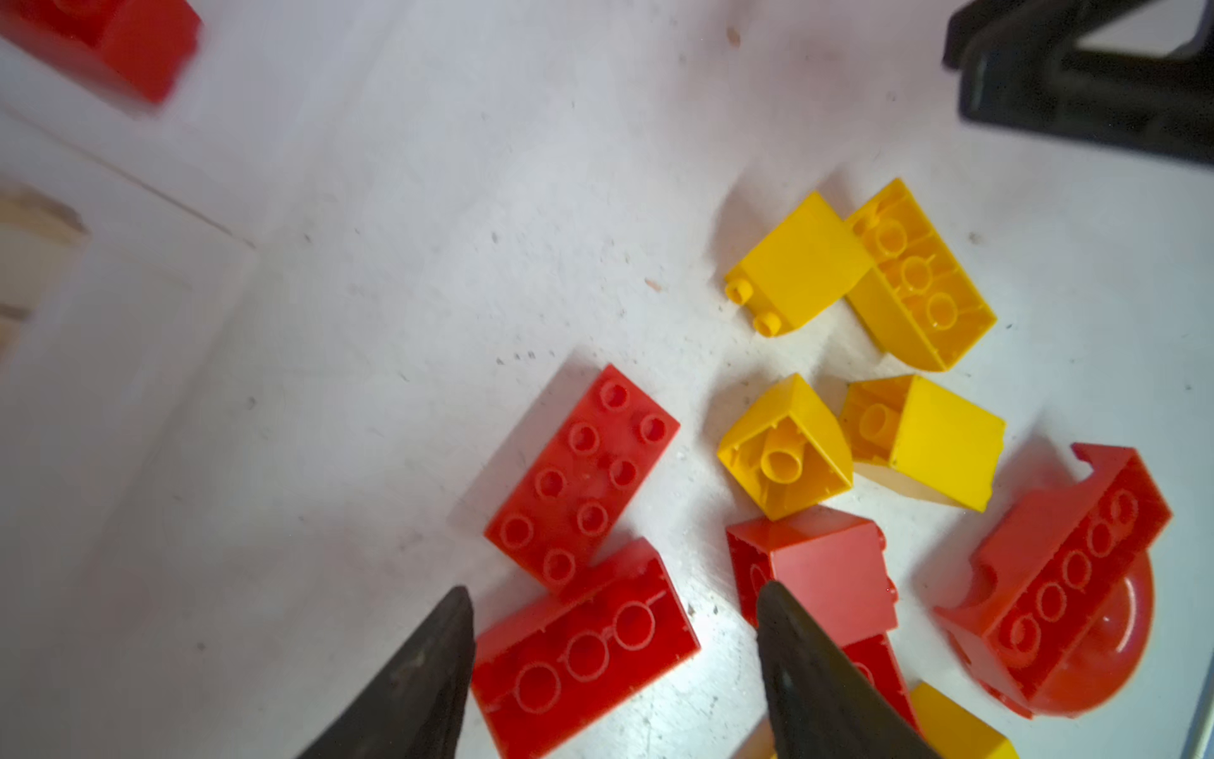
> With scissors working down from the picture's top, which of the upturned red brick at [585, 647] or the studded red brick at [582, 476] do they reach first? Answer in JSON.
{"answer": "the studded red brick"}
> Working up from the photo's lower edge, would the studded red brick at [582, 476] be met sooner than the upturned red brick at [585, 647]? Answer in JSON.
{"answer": "no"}
